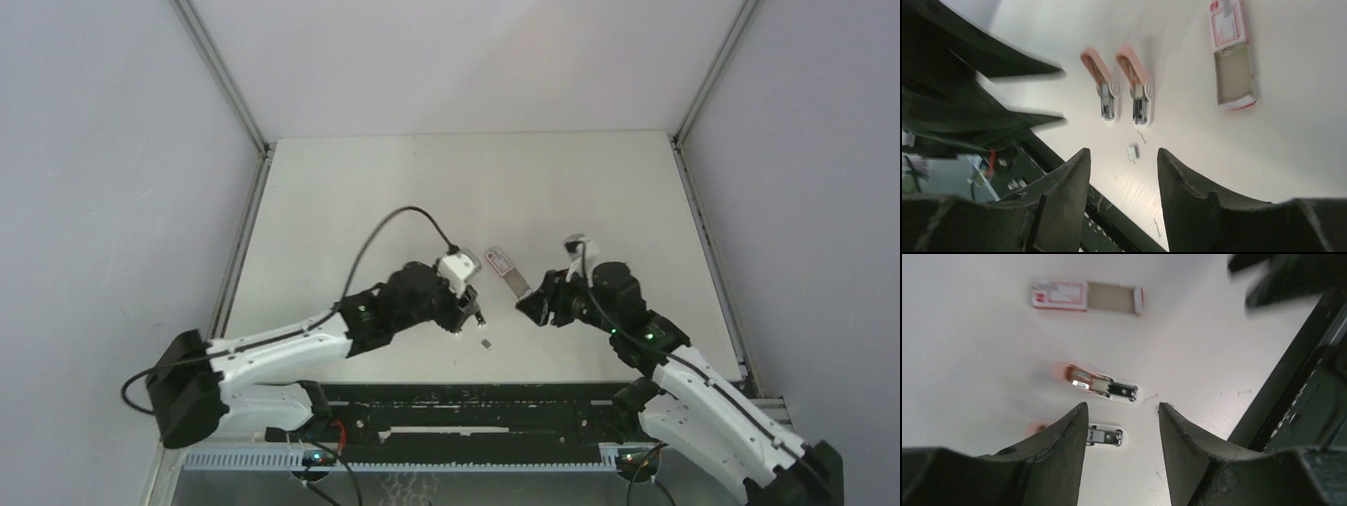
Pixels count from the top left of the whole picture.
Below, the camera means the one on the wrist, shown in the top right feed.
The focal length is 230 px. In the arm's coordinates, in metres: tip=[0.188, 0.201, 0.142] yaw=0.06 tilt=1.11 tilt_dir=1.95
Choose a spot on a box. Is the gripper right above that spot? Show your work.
Box: at (1231, 52)
Spot straight below the gripper: (1189, 153)
Error right in the picture ≈ 0.054 m
Error up in the picture ≈ 0.114 m
Picture right, in the arm's axes = (cos(yaw), sin(yaw)) = (cos(0.06), sin(0.06)) = (0.998, 0.060)
Picture up, in the arm's axes = (-sin(yaw), cos(yaw)) = (-0.060, 0.998)
Move = error right · picture right + error up · picture up = 0.054 · (0.998, 0.060) + 0.114 · (-0.060, 0.998) = (0.047, 0.117) m
New position = tip + move = (0.188, 0.201) + (0.047, 0.117) = (0.235, 0.318) m
Length of the move = √(0.047² + 0.117²) = 0.126 m
Lined up (within 0.02 m)? 0.126 ≥ 0.02, so no
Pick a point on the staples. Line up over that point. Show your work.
Staples: at (1133, 153)
Spot straight below the gripper: (1189, 153)
Error right in the picture ≈ -0.076 m
Error up in the picture ≈ 0.001 m
Picture right, in the arm's axes = (cos(yaw), sin(yaw)) = (cos(0.06), sin(0.06)) = (0.998, 0.060)
Picture up, in the arm's axes = (-sin(yaw), cos(yaw)) = (-0.060, 0.998)
Move = error right · picture right + error up · picture up = -0.076 · (0.998, 0.060) + 0.001 · (-0.060, 0.998) = (-0.076, -0.004) m
New position = tip + move = (0.188, 0.201) + (-0.076, -0.004) = (0.112, 0.197) m
Length of the move = √((-0.076)² + (-0.004)²) = 0.076 m
Lined up before moving (within 0.02 m)? 0.076 ≥ 0.02, so no
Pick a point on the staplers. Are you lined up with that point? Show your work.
Staplers: at (1138, 91)
Spot straight below the gripper: (1189, 153)
Error right in the picture ≈ -0.059 m
Error up in the picture ≈ 0.081 m
Picture right, in the arm's axes = (cos(yaw), sin(yaw)) = (cos(0.06), sin(0.06)) = (0.998, 0.060)
Picture up, in the arm's axes = (-sin(yaw), cos(yaw)) = (-0.060, 0.998)
Move = error right · picture right + error up · picture up = -0.059 · (0.998, 0.060) + 0.081 · (-0.060, 0.998) = (-0.064, 0.077) m
New position = tip + move = (0.188, 0.201) + (-0.064, 0.077) = (0.124, 0.278) m
Length of the move = √((-0.064)² + 0.077²) = 0.100 m
Lined up (within 0.02 m)? 0.100 ≥ 0.02, so no
